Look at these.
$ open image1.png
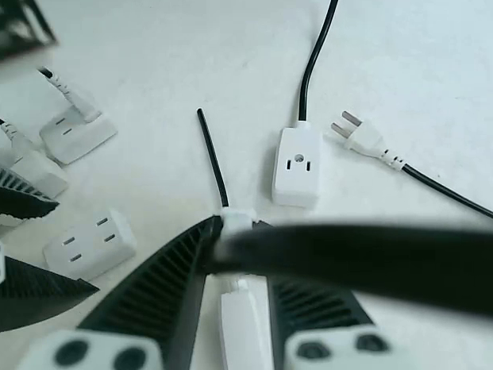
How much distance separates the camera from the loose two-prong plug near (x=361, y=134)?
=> ~22.6 cm.
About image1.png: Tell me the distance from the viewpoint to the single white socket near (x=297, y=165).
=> ~21.7 cm.
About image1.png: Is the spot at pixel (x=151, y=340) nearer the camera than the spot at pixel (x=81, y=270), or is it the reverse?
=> The spot at pixel (x=151, y=340).
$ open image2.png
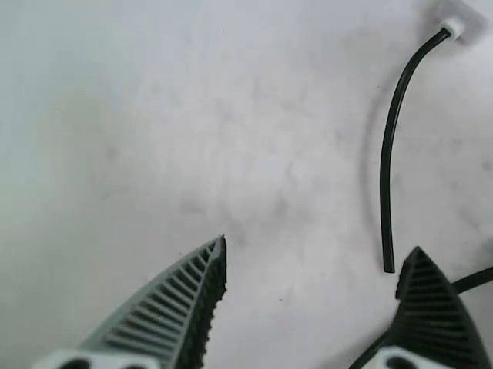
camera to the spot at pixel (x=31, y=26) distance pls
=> ~18.4 cm.
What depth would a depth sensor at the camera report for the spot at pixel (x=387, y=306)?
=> ~14.6 cm.
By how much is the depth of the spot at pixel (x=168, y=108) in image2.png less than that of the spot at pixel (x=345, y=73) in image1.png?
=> 9.4 cm.
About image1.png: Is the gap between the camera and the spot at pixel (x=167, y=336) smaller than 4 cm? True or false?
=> False.
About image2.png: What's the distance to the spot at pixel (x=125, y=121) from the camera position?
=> ~17.1 cm.
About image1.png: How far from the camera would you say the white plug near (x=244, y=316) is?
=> ~17.7 cm.
